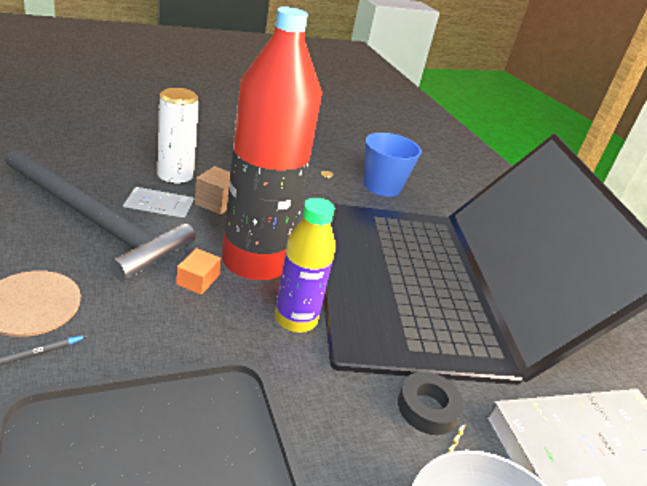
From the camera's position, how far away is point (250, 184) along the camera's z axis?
2.014ft

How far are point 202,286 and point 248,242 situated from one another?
73 mm

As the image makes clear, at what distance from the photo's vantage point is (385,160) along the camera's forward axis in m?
0.87

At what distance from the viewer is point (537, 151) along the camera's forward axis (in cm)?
80.5

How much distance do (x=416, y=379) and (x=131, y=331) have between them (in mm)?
297

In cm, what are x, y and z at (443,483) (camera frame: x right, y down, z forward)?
(9.9, 20.0, 48.3)

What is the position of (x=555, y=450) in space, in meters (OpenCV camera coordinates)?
(0.214, 0.191, 0.535)

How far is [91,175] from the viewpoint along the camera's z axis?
31.80 inches

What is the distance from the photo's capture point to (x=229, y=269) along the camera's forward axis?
0.69m

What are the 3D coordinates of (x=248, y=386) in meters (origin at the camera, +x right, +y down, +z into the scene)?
(-0.074, 0.139, 0.554)

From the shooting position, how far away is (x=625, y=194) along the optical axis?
73.29 inches

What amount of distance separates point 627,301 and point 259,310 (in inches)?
15.24

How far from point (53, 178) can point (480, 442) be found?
61.0 cm

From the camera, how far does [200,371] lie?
21.59 inches

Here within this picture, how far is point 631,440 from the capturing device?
56.2cm

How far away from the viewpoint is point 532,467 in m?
0.52
